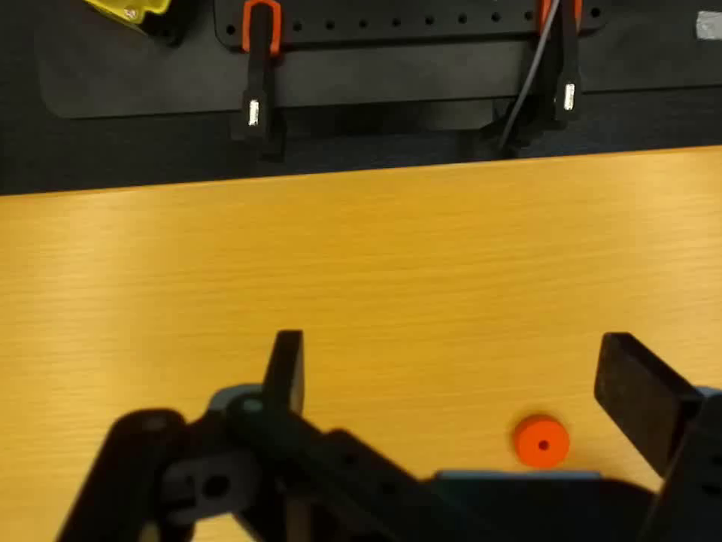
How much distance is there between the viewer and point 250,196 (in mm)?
364

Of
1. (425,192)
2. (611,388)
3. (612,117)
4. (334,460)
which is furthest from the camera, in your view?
(612,117)

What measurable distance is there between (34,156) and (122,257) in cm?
106.1

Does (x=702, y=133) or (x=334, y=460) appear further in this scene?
(x=702, y=133)

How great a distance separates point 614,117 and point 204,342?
112.1 centimetres

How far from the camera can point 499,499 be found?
0.091 m

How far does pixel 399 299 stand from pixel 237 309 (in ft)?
0.363

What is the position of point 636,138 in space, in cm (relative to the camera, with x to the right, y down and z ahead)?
(59.8, -28.7, 121.4)

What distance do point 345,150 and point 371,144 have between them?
5.9cm

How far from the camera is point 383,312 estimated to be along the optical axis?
37.5 cm

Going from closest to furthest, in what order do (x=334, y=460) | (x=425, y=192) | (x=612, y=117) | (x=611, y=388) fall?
(x=334, y=460) < (x=611, y=388) < (x=425, y=192) < (x=612, y=117)

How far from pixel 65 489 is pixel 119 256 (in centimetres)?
17.7

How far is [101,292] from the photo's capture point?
37.1 centimetres

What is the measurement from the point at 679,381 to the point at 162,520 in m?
0.114

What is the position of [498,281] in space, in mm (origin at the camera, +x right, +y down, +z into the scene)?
(92, 7, 373)

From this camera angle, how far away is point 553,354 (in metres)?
0.381

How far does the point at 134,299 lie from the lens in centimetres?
37.2

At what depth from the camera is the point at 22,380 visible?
0.380 metres

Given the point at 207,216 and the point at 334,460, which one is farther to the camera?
the point at 207,216

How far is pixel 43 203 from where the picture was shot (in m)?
0.363

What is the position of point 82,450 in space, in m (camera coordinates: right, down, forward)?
(-0.199, 0.128, 0.388)

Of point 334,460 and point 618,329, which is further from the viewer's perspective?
point 618,329

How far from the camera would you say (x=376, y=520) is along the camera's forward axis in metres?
0.078
